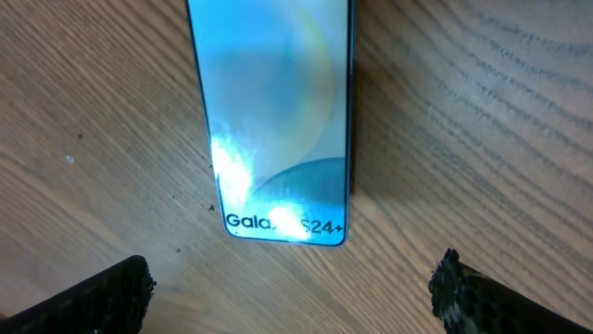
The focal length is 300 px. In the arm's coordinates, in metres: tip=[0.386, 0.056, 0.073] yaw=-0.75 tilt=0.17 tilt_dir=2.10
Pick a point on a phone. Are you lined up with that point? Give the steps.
Phone: pixel (274, 44)
Going straight down, the gripper lands at: (317, 180)
Error right in the image ≈ -0.022 m
Error up in the image ≈ 0.066 m
Image right, in the arm's axes = (cos(yaw), sin(yaw)) = (cos(-0.75), sin(-0.75)) = (0.732, -0.682)
Image up, in the arm's axes = (-sin(yaw), cos(yaw)) = (0.682, 0.732)
Move = error right * image right + error up * image up = -0.022 * (0.732, -0.682) + 0.066 * (0.682, 0.732) = (0.029, 0.063) m
New position = tip + move = (0.386, 0.056) + (0.029, 0.063) = (0.415, 0.119) m
Distance to move = sqrt(0.029^2 + 0.063^2) = 0.069 m
Lined up (within 0.02 m)? 0.069 >= 0.02, so no
